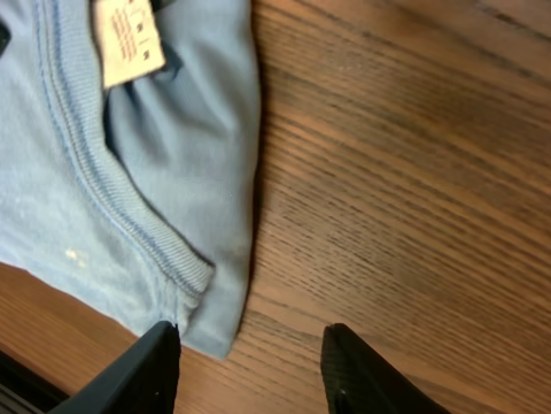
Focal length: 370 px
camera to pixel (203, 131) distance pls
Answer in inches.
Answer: Roughly 5.6 inches.
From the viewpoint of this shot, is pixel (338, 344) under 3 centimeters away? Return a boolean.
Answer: False
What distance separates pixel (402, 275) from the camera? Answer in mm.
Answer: Roughly 158 millimeters.
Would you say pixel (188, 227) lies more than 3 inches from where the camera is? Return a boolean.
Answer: True
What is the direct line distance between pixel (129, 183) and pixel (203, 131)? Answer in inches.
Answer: Roughly 1.6 inches.
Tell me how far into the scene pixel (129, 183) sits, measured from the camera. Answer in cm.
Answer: Roughly 15.4 centimeters.
